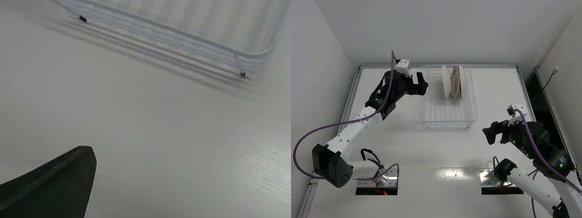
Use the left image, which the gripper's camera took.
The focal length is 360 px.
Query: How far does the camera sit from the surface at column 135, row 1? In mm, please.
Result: 499 mm
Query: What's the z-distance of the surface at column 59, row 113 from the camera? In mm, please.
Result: 482 mm
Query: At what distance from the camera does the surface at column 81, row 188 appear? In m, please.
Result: 0.141 m
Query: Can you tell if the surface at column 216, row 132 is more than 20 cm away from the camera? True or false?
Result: True
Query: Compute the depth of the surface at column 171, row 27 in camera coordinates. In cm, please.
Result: 39.9 cm
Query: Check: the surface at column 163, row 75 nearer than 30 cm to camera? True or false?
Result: False
